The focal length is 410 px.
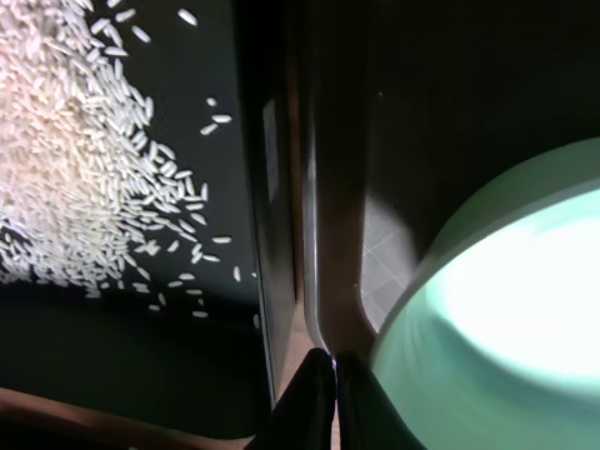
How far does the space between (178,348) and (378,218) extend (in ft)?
0.306

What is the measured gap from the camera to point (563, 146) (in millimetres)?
96

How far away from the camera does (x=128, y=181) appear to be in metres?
0.143

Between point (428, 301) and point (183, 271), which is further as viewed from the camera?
point (183, 271)

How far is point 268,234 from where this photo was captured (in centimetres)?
12.4

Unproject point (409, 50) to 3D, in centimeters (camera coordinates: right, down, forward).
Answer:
(2.7, -4.2, 9.6)

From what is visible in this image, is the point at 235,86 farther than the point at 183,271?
No

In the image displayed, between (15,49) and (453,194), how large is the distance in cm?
14.0

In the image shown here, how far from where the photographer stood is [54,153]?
0.481 ft

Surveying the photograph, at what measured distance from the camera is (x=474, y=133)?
101 mm

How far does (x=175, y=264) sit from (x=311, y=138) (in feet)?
0.247

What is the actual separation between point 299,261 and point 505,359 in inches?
2.93

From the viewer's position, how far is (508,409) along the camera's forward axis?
0.125m

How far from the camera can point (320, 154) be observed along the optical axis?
115 millimetres

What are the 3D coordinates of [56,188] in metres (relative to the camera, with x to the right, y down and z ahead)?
(-0.089, -0.013, 0.154)

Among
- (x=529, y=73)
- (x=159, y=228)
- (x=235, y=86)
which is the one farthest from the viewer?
(x=159, y=228)

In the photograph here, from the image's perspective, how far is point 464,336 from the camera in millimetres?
126
